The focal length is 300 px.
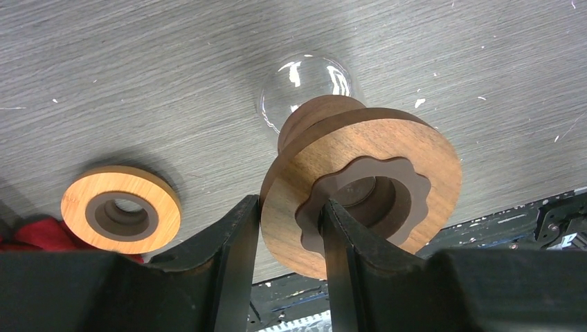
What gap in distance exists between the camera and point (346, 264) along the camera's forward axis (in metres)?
0.077

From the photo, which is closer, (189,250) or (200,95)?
(189,250)

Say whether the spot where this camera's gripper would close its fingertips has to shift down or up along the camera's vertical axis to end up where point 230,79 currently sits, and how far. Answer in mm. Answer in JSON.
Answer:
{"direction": "up", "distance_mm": 89}

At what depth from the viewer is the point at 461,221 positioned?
38.7 centimetres

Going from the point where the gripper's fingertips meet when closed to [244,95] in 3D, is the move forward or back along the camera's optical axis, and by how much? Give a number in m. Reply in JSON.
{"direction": "forward", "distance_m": 0.102}

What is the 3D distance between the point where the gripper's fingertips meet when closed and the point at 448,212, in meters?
0.084

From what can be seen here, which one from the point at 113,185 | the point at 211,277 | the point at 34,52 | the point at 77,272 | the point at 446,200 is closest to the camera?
the point at 77,272

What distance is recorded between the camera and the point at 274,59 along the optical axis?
239 millimetres

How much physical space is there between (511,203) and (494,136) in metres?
0.124

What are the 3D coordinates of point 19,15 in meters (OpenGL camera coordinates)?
(-0.182, 0.102, -0.198)

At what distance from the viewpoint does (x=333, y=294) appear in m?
0.102

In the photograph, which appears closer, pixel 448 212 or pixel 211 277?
pixel 211 277

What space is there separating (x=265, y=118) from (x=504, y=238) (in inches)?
15.27

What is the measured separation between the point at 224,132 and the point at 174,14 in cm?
9.8

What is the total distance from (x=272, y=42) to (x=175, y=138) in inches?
4.64

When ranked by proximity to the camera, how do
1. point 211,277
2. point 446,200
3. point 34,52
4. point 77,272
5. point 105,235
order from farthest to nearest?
point 105,235 > point 34,52 > point 446,200 > point 211,277 > point 77,272

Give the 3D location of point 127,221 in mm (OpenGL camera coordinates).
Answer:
(-163, -53, -292)

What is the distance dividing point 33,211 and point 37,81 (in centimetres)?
13.5

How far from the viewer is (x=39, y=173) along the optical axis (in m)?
0.262

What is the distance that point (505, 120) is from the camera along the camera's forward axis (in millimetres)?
307

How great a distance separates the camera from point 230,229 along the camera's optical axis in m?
0.097

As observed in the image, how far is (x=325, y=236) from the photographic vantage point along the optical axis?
0.125m

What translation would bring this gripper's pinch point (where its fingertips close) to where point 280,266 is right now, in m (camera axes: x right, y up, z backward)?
(-0.014, -0.109, -0.234)

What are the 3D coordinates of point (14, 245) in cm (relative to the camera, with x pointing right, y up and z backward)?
(-25.7, -7.1, -27.3)

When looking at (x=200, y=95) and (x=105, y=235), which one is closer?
(x=200, y=95)

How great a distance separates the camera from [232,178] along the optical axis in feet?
0.972

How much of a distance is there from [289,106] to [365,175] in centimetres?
15.0
